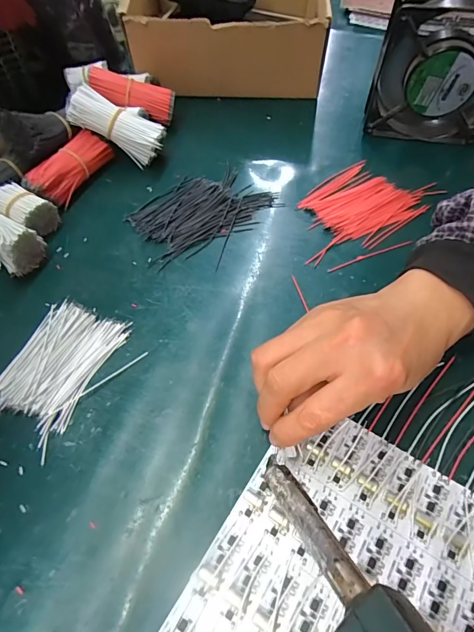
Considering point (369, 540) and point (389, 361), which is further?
point (369, 540)

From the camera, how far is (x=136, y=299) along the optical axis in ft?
1.043

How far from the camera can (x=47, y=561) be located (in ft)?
0.723

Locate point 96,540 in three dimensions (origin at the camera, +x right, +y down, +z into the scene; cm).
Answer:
(-8.3, 13.2, 22.7)

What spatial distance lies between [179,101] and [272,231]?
0.781 feet

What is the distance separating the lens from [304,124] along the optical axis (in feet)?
1.447

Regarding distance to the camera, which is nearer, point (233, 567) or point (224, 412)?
point (233, 567)

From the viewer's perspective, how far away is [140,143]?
0.378 m

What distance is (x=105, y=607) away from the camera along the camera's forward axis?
0.210 meters

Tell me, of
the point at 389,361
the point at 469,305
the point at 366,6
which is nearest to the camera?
the point at 389,361

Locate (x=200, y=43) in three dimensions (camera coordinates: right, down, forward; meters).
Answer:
(-0.038, -0.289, 0.407)

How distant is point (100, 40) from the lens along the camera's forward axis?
1.449 ft

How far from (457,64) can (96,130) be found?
342mm

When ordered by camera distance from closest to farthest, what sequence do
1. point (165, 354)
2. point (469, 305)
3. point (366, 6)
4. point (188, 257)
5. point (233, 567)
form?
point (233, 567) < point (469, 305) < point (165, 354) < point (188, 257) < point (366, 6)

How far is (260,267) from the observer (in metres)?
0.332

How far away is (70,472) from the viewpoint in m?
0.246

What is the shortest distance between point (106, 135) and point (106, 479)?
32.1 centimetres

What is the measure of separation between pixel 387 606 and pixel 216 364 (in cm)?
18.1

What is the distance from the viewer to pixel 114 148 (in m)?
0.399

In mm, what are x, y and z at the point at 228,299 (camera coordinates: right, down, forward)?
(-7, -14, 315)

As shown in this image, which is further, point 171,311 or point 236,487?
point 171,311

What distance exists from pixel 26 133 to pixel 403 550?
1.415ft
